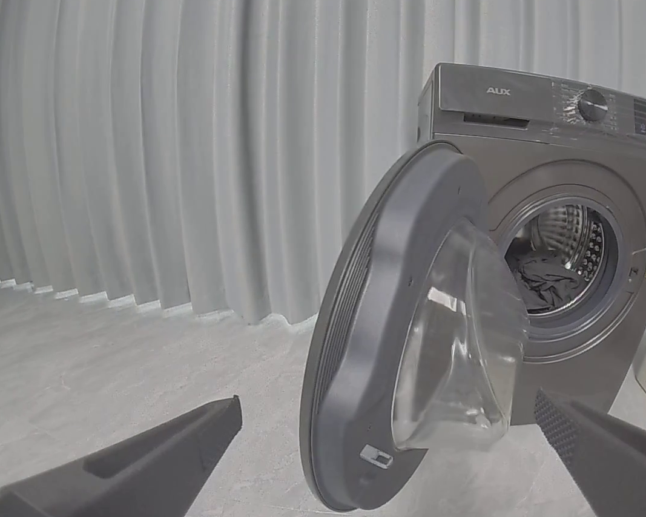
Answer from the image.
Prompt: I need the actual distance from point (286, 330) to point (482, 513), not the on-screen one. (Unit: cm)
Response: about 90.9 centimeters

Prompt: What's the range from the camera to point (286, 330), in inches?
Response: about 48.7 inches

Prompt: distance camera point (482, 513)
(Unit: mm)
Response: about 491 millimeters

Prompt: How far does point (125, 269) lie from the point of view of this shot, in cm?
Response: about 136.6 centimeters

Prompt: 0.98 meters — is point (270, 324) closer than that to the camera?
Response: no

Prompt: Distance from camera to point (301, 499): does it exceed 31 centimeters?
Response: yes

